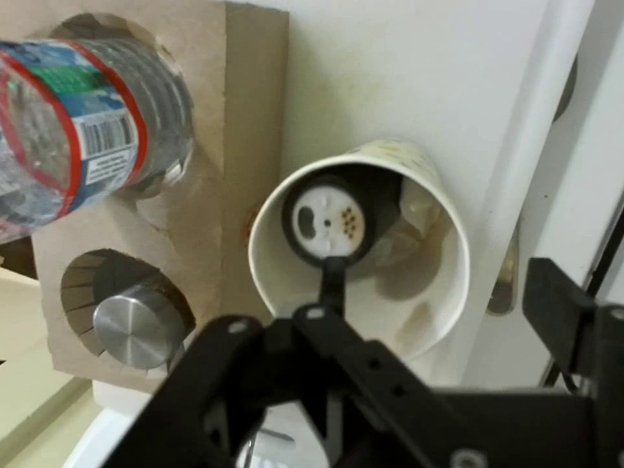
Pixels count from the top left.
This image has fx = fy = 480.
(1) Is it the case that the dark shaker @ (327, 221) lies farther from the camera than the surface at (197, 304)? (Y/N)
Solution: N
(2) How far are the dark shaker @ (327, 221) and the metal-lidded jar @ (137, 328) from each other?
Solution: 5.1 inches
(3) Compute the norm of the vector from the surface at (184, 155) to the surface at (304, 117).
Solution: 3.3 inches
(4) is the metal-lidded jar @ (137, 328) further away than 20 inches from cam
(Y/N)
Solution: N
